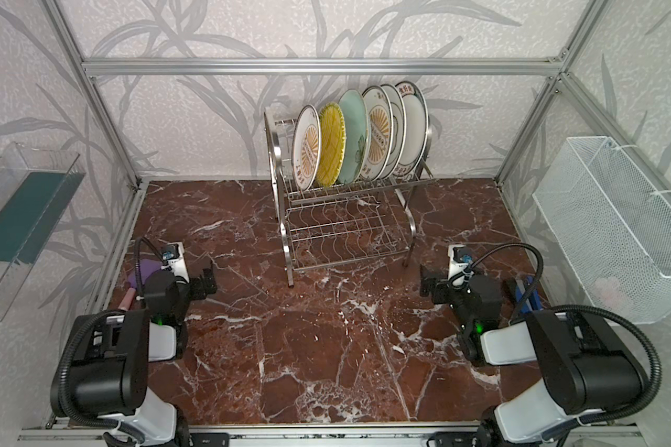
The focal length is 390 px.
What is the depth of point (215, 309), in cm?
95.5
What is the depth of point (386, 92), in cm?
74.8
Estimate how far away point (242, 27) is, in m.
0.92
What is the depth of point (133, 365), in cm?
46.5
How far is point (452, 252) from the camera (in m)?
0.83
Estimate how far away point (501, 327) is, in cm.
65.0
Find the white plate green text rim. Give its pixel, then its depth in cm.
(416, 137), 79.5 cm
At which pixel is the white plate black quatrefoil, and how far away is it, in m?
(393, 95), 0.753 m
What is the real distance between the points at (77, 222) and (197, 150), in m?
0.40
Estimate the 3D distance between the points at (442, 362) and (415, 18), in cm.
79.6
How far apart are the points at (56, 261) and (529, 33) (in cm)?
125.0
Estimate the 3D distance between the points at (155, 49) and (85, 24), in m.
0.16
